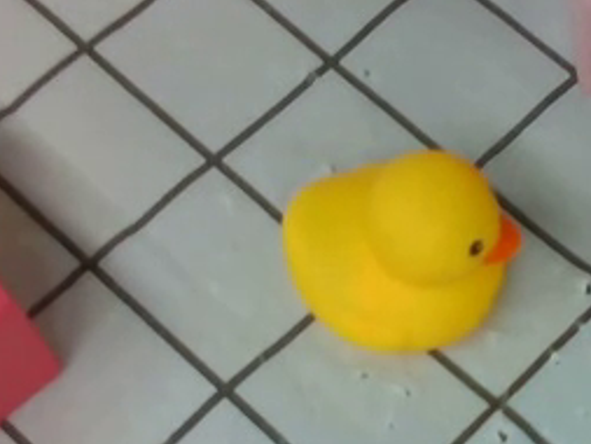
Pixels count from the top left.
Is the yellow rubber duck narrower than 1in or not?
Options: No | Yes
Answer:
No
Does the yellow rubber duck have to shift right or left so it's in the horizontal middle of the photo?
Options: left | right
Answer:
left
